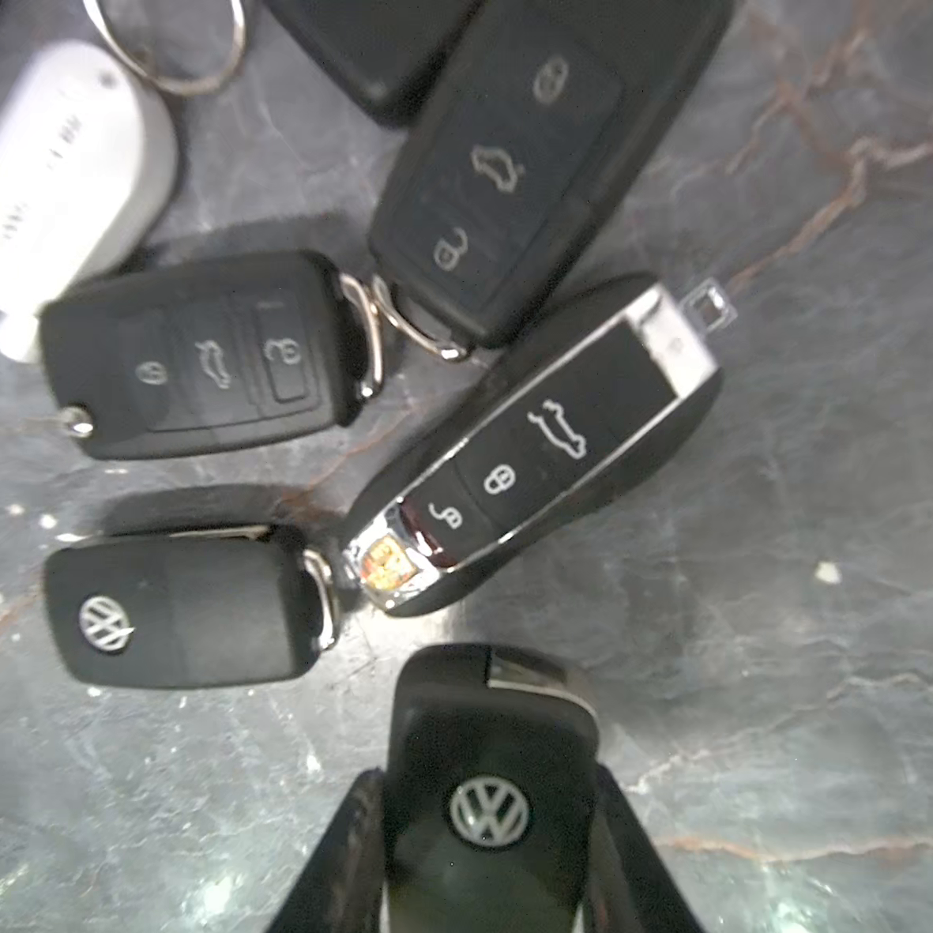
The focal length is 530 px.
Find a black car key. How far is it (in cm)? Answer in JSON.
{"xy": [600, 393], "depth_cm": 8.6}
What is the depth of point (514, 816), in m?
0.079
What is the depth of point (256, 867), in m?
0.146
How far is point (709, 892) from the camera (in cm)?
12.2
